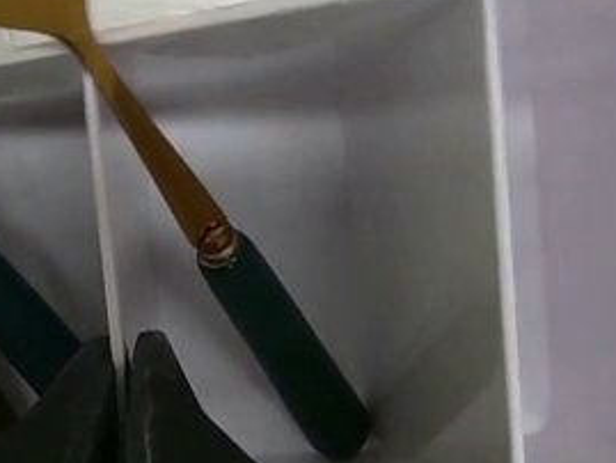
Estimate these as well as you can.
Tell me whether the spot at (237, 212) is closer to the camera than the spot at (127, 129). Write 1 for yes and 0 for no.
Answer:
0
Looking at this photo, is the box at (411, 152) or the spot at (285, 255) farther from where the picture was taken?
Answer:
the spot at (285, 255)
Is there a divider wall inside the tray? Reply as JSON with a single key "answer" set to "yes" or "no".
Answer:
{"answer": "yes"}
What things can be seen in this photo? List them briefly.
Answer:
Gold utensil with dark green handle, white divided tray, another dark green handle, black gripper fingers
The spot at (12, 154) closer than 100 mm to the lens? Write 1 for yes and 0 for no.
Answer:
0
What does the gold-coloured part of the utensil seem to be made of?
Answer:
Metal
